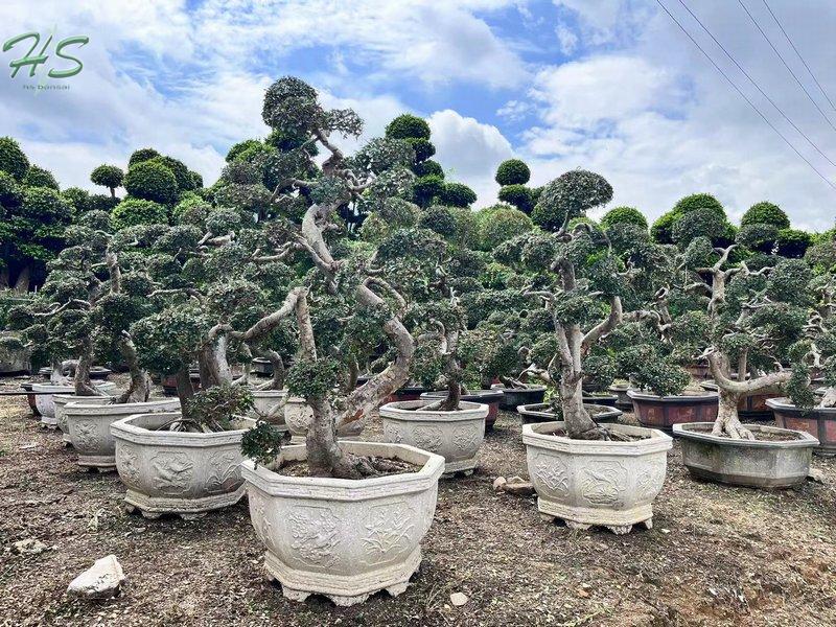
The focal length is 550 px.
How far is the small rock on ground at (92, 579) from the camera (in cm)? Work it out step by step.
Edge pixels: (68, 594), (115, 555)
True size ≈ 29.4 cm
Size in pixels = sqrt((115 - 68)^2 + (594 - 555)^2) = 61 px
Depth = focal length * true size / size in pixels = 550 * 29.4 / 61 = 265.1 cm
